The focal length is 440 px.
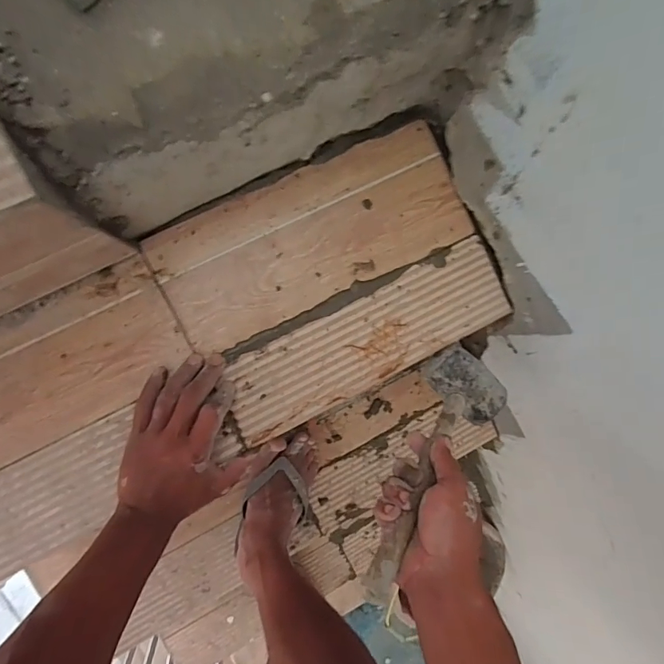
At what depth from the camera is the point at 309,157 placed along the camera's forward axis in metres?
0.474

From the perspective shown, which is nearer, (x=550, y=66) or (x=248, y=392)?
(x=550, y=66)

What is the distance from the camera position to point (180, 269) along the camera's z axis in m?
0.467

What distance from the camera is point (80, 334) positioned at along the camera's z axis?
0.455 m

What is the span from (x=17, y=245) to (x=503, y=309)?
0.473 metres

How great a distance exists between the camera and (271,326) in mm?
478

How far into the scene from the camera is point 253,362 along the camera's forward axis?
0.478m

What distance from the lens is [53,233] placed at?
0.298 m

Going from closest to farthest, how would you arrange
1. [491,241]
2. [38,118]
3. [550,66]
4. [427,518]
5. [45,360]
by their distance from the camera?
[38,118] → [550,66] → [427,518] → [45,360] → [491,241]

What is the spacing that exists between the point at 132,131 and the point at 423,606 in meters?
0.391

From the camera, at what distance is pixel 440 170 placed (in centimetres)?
50.3

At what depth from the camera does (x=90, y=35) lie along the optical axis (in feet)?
0.882

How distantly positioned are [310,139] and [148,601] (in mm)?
708

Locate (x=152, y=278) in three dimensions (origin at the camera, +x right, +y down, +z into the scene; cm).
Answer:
(-18.6, -5.6, 46.2)

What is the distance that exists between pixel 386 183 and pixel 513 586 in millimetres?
1250

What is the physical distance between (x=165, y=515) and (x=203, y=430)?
0.087 m

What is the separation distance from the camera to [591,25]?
1.900ft

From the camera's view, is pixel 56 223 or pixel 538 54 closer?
pixel 56 223

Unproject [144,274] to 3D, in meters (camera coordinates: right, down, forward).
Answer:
(-0.195, -0.059, 0.460)

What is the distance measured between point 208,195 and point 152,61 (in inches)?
7.07

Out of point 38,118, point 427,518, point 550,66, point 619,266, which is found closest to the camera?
point 38,118

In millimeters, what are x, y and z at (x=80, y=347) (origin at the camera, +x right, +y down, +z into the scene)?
(-258, 16, 456)

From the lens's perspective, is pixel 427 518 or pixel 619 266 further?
pixel 619 266
